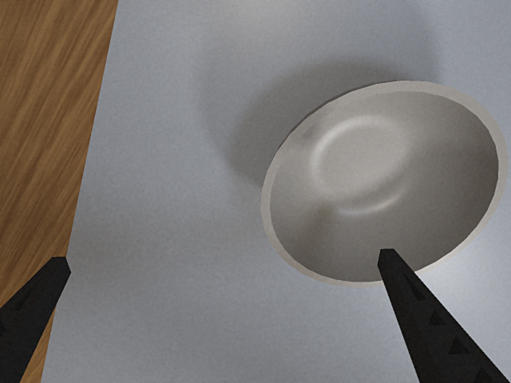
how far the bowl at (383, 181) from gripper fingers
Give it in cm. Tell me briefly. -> Looks like 7.2 cm.
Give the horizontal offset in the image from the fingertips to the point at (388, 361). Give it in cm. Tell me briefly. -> 8.8 cm right or so.
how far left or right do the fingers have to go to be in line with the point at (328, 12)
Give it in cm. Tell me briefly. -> 3.5 cm right, more or less.
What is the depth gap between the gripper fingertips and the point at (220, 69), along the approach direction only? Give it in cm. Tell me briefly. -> That'd be 3.8 cm.
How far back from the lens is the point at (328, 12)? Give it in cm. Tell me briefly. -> It's roughly 12.7 cm from the lens.
